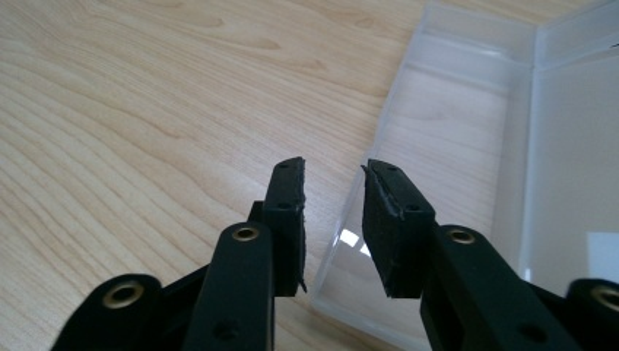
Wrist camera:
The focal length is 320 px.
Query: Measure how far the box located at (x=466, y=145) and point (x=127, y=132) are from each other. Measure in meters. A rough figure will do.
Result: 0.19
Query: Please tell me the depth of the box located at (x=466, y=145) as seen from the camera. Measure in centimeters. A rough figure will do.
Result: 18
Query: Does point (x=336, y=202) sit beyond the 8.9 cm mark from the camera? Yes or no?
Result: yes
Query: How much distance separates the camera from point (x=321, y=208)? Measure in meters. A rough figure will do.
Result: 0.16
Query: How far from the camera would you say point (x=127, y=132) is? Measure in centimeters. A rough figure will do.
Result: 18
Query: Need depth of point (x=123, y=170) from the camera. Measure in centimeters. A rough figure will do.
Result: 17
